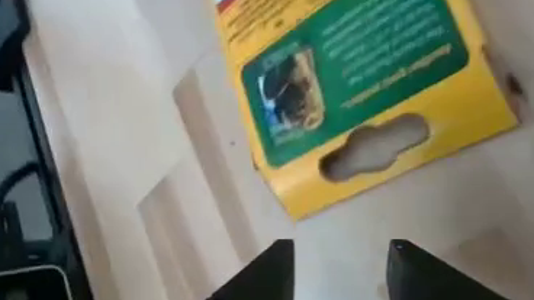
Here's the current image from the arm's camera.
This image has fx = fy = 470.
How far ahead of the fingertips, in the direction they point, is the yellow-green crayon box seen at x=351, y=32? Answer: 29 mm
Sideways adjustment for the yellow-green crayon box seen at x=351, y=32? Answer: 3 mm right
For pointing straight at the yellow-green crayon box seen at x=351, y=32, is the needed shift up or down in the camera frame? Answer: up
